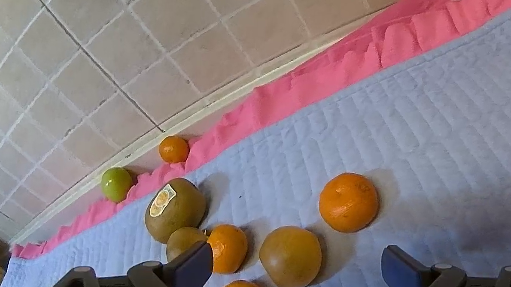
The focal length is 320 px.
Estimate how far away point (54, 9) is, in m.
0.243
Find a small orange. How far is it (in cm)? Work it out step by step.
Location: (226, 240)
Edges: (224, 224), (233, 272)
Size in the image = √((233 - 224)² + (272 - 224)²) = 49 px
True size ≈ 3.9 cm
Depth = focal length × true size / size in the image = 320 × 3.9 / 49 = 25.5 cm
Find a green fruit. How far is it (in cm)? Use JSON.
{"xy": [117, 182], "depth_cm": 38.2}
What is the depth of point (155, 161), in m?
0.406
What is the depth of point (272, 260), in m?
0.206
